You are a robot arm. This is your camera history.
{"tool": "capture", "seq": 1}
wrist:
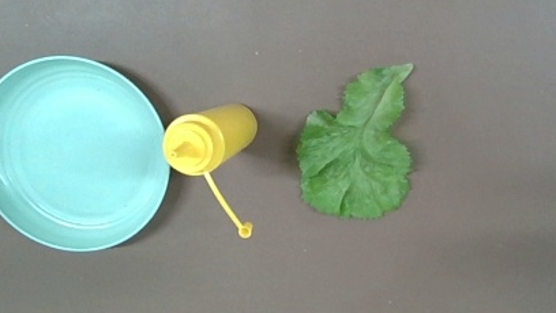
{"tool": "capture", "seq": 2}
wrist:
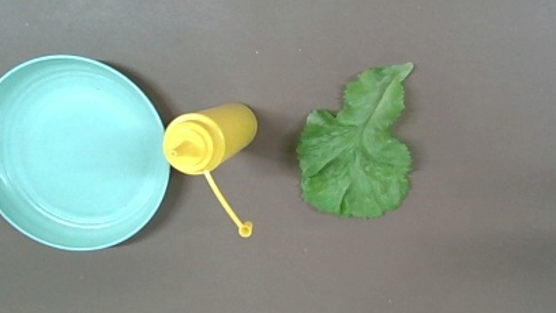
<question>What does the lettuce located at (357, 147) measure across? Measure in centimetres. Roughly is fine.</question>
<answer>10 cm</answer>
